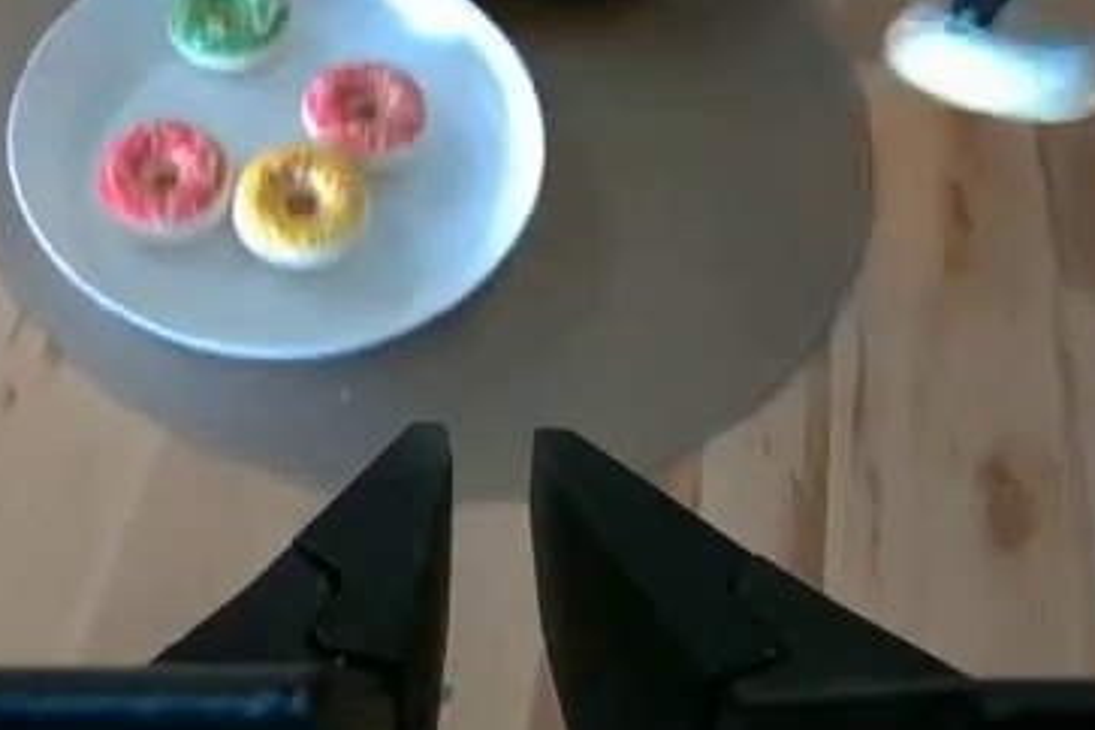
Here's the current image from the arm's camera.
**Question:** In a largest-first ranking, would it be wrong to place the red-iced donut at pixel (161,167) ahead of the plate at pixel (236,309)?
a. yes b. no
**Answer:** a

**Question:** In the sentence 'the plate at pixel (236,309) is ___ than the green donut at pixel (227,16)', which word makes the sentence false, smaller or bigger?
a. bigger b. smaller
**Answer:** b

